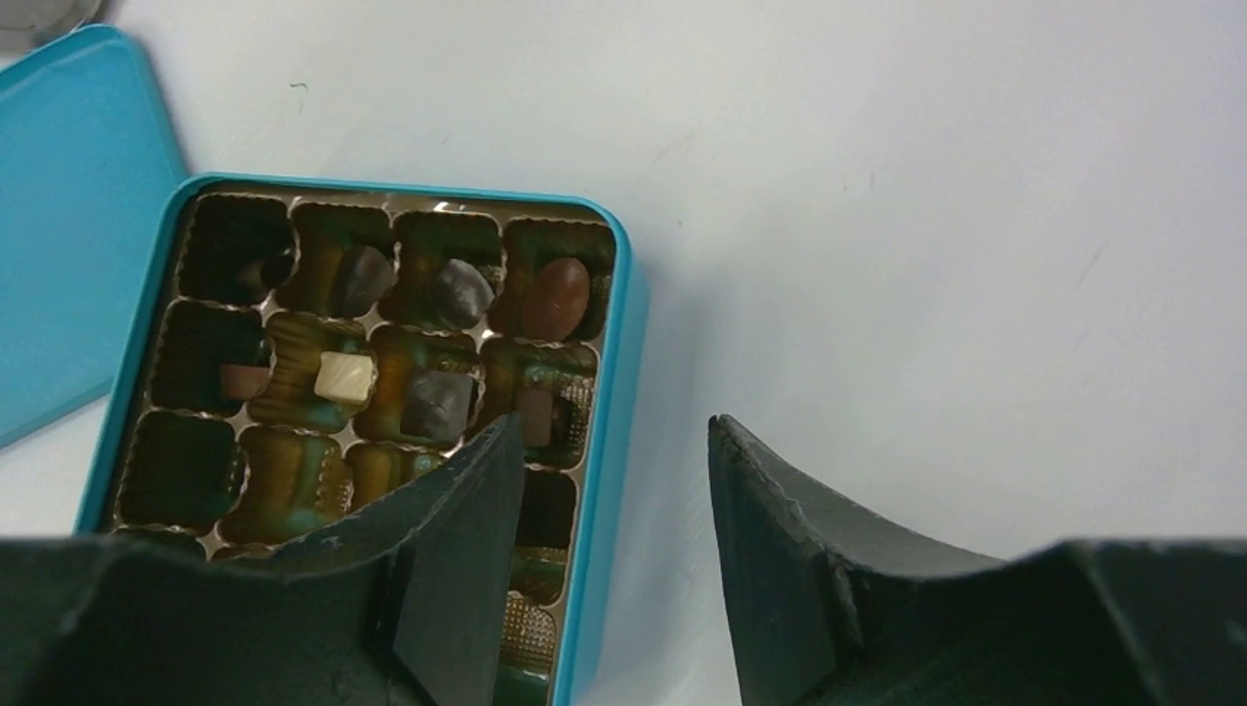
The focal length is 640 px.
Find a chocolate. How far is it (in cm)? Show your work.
Position in the image: (556, 300)
Endpoints: (546, 340), (566, 257)
Size in pixels = √((566 - 546)² + (340 - 257)²) = 85 px
Real size ≈ 3.2 cm
Depth = focal length · real size / size in pixels = 640 · 3.2 / 85 = 24.1 cm
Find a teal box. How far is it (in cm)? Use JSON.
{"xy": [162, 246], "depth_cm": 24.0}
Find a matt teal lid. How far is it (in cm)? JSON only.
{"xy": [93, 169], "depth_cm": 31.9}
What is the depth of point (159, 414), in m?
0.234
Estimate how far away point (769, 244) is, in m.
0.262
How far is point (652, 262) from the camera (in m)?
0.268
